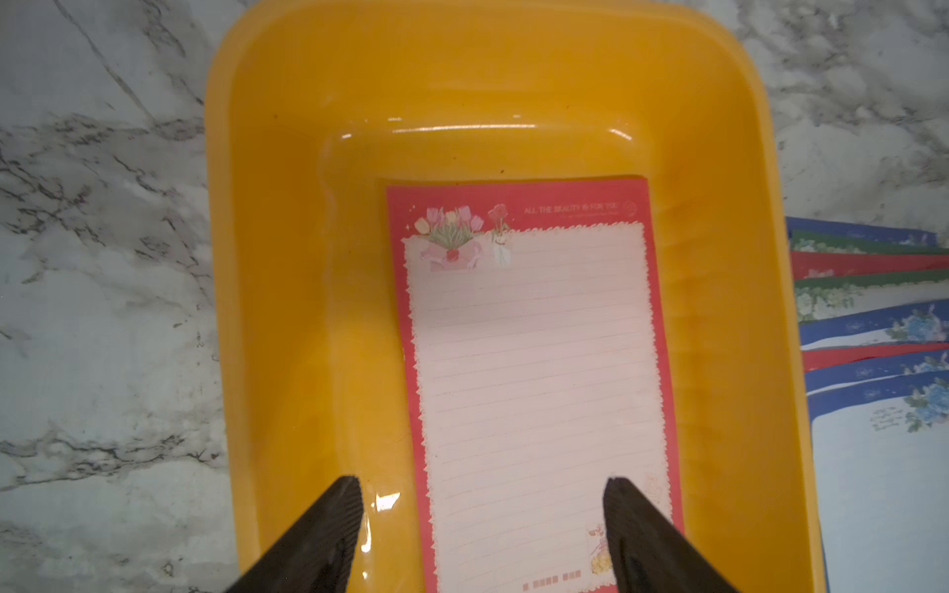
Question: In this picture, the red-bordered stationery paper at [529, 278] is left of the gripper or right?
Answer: right

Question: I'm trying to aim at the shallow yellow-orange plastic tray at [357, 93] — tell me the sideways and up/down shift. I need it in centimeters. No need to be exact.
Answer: left by 6 and up by 10

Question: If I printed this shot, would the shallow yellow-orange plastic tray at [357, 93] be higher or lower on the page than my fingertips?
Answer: higher

